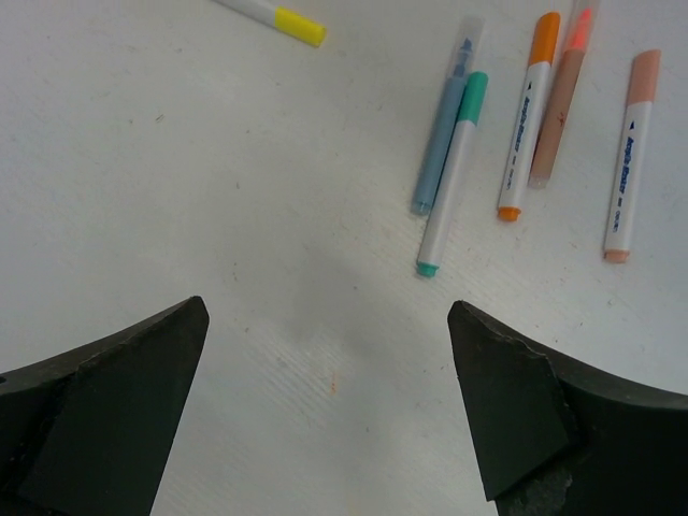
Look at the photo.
As far as I can tell, the blue pen at (471,26) is 25.2 centimeters from the camera.
The straight-line distance between the gripper tips and the white marker at (646,65) is 23.9 centimeters.
To line up with the blue pen at (471,26), the gripper must shift right.
